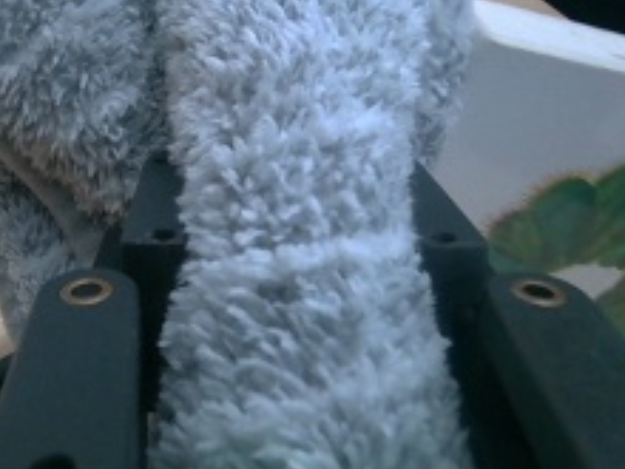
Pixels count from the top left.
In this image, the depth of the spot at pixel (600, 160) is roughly 153mm.
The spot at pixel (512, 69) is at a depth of 114mm.
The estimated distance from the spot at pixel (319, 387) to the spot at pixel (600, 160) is 113mm.
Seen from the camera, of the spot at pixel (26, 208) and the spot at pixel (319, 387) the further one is the spot at pixel (26, 208).
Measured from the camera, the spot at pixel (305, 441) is 65mm away.
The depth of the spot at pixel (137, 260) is 77mm.
